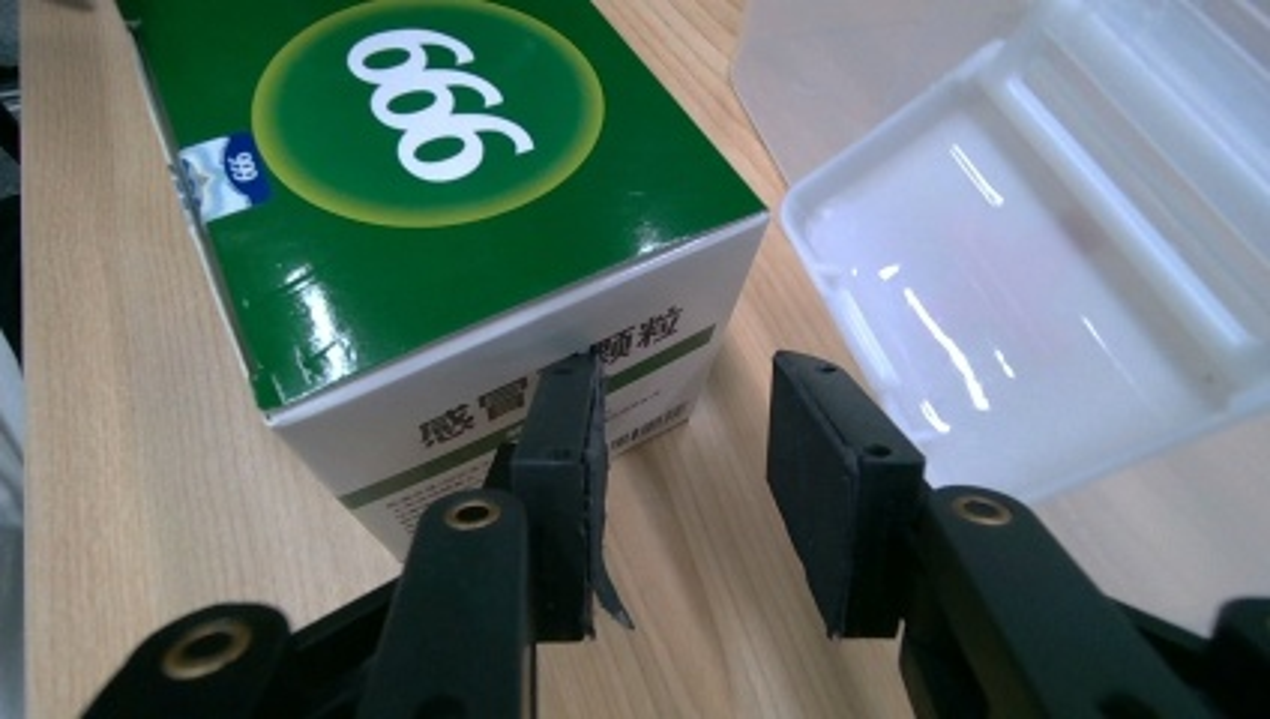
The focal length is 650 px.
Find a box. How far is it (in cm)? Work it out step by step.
Pixel: (474, 214)
Endpoints: (219, 292), (688, 118)
Size in pixels = √((688 − 219)² + (292 − 118)²) = 500 px
Real size ≈ 6.7 cm
Depth = focal length × real size ÷ size in pixels = 650 × 6.7 ÷ 500 = 8.7 cm
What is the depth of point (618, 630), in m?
0.140
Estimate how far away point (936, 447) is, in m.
0.171
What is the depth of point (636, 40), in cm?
23.6
